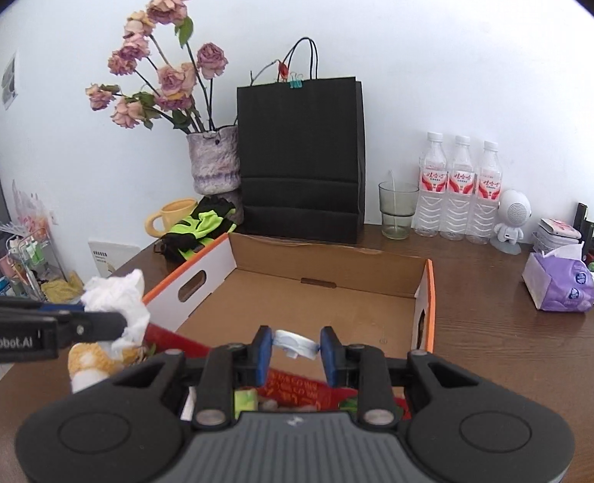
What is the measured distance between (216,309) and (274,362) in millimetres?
137

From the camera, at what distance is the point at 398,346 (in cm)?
31.4

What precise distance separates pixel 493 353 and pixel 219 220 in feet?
1.741

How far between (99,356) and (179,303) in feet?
0.463

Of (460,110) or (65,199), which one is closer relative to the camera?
(460,110)

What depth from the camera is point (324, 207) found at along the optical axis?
564 millimetres

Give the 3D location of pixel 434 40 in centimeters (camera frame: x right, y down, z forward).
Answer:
(28.3, -42.7, 43.8)

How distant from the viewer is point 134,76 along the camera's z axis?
679 millimetres

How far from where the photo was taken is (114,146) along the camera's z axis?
0.829 metres

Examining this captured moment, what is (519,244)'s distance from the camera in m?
0.527

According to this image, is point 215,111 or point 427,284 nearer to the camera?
point 427,284

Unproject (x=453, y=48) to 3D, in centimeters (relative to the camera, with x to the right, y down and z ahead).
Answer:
(32.2, -41.1, 43.0)

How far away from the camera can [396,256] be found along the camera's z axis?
376 millimetres

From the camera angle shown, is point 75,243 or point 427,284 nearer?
point 427,284

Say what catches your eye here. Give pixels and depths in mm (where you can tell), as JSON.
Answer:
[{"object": "box", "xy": [430, 288], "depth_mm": 303}, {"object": "white cap", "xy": [297, 344]}]

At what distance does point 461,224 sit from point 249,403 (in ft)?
1.776

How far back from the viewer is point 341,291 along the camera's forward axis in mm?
425

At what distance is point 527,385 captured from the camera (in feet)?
0.736
